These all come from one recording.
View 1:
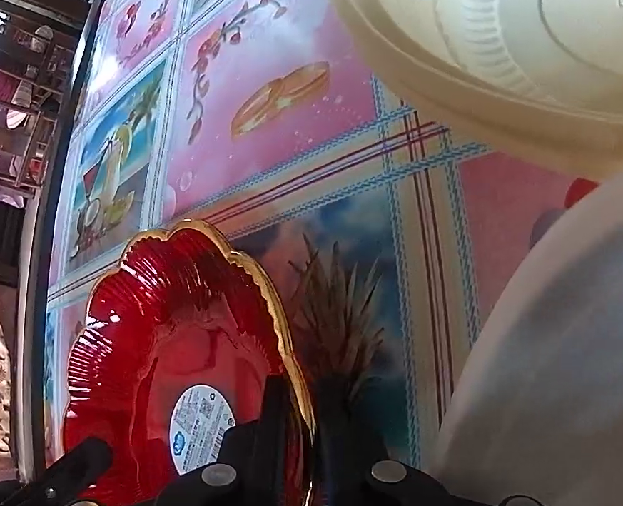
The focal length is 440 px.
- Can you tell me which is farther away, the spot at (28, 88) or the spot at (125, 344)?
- The spot at (28, 88).
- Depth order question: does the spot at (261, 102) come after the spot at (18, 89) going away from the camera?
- No.
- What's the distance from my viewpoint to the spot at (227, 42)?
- 0.194 metres.
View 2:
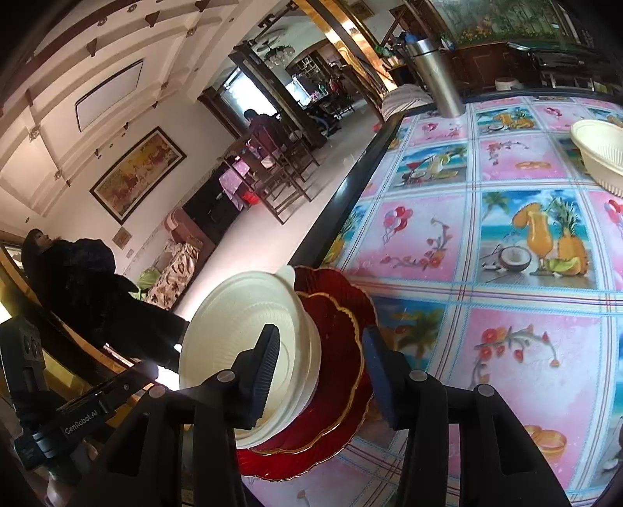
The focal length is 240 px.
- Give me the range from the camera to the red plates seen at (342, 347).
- 0.185 metres.
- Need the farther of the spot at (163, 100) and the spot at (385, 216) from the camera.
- The spot at (163, 100).
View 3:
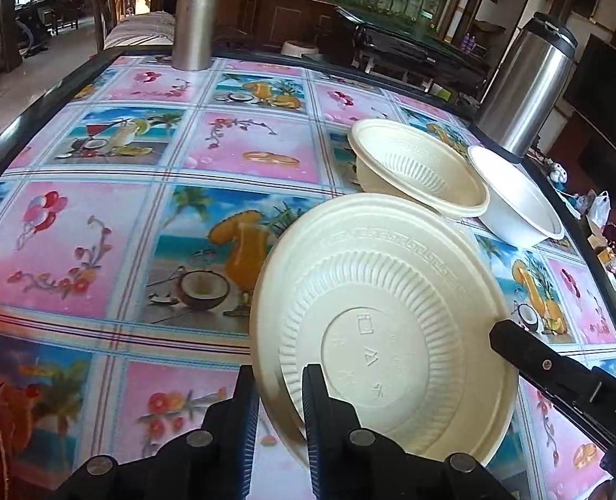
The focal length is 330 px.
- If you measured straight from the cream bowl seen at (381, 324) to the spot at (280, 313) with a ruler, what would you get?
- 0.073 metres.
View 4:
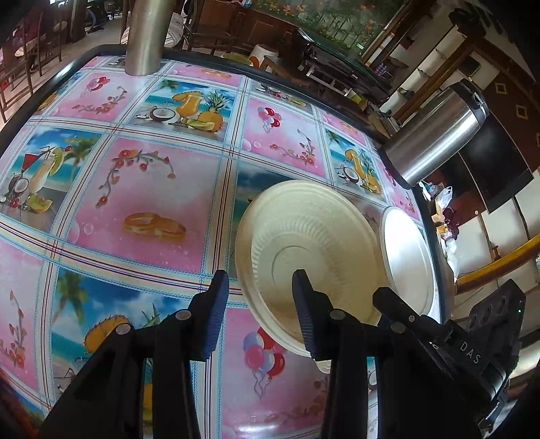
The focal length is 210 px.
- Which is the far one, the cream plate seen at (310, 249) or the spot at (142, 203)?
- The cream plate seen at (310, 249).
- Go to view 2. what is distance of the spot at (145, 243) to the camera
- 3.309 metres.
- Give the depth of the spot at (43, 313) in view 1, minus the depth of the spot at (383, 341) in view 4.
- 0.225 metres.
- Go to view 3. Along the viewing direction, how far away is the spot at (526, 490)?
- 0.148 metres.
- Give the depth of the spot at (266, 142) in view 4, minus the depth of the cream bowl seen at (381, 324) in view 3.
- 0.076 metres.
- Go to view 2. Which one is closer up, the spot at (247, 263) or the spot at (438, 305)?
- The spot at (438, 305).
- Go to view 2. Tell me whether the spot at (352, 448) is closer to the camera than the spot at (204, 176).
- Yes.
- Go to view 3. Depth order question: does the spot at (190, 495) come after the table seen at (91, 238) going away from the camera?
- No.
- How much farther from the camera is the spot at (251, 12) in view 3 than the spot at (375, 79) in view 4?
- 0.961 metres.
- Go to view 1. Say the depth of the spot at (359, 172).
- 0.133 metres.
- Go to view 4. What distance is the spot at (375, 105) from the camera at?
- 1.511 metres.
